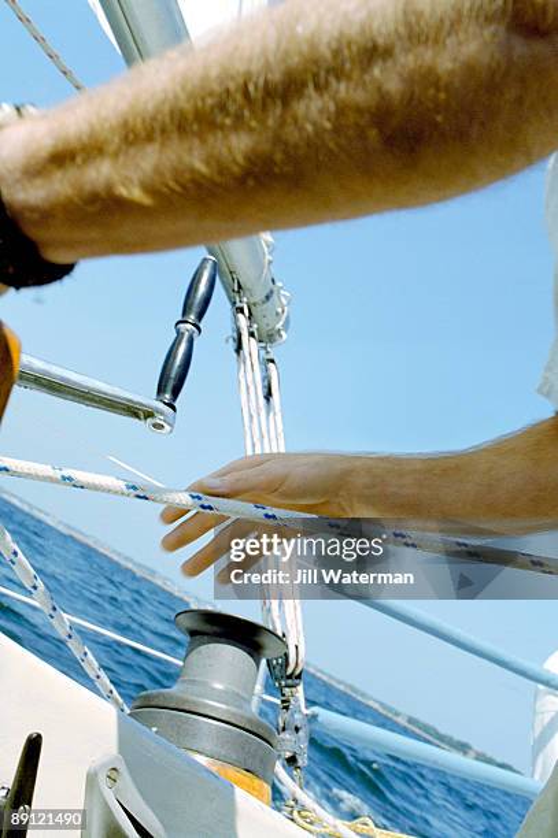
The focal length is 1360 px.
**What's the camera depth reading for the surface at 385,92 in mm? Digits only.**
819

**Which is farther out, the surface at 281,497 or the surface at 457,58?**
surface at 281,497

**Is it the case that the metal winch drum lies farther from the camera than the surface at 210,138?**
Yes

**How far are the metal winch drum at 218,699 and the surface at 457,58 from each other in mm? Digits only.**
731

